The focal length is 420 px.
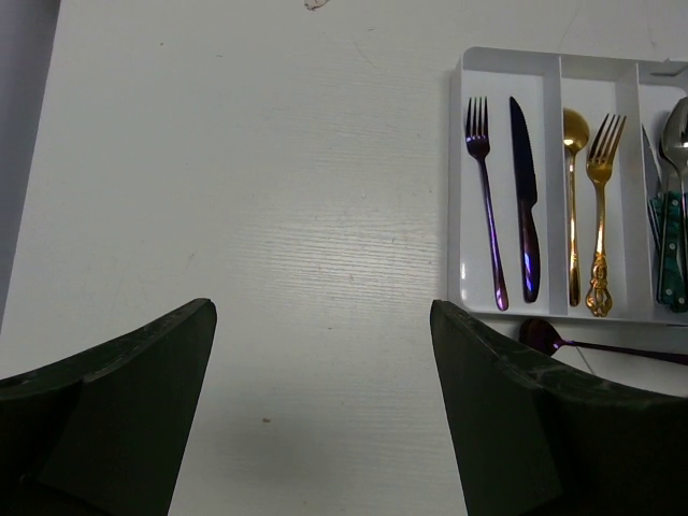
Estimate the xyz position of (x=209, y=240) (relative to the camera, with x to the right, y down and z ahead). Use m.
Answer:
(-0.123, -0.021, 0.410)

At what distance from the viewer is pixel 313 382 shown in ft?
1.290

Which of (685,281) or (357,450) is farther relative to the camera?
(685,281)

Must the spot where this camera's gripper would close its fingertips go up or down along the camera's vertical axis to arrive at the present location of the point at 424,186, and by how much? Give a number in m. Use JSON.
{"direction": "up", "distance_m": 0.093}

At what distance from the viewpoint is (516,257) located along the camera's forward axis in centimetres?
41.8

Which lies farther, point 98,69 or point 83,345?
point 98,69

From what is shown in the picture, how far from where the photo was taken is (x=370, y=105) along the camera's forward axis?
0.440 meters

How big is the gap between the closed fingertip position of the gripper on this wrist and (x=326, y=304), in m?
0.257

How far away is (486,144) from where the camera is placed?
0.432 m

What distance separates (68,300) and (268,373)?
0.201 meters

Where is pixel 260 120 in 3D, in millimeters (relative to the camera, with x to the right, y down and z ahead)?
(-77, -145, 432)

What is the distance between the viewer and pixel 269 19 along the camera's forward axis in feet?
1.475

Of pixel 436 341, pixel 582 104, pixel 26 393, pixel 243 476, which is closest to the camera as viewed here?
pixel 26 393

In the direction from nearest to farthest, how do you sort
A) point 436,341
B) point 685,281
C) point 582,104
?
1. point 436,341
2. point 685,281
3. point 582,104

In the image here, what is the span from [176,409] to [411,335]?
31.2 cm

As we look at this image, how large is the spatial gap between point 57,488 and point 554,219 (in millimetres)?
448

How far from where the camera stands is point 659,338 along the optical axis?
0.415 m

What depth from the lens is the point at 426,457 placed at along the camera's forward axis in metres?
0.387

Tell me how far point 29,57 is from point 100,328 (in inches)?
11.76

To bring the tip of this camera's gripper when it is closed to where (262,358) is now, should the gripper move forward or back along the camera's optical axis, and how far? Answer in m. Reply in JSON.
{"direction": "forward", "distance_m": 0.245}

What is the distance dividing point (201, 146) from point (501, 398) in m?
0.405

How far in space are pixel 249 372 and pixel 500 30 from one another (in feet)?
1.470

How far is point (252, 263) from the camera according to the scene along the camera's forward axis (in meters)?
0.408

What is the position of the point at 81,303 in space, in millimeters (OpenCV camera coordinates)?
(-240, 39, 394)

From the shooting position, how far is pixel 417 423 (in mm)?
391

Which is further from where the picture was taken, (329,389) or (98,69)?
(98,69)

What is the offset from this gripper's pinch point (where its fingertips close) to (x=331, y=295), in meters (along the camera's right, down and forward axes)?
(0.001, 0.015, 0.258)
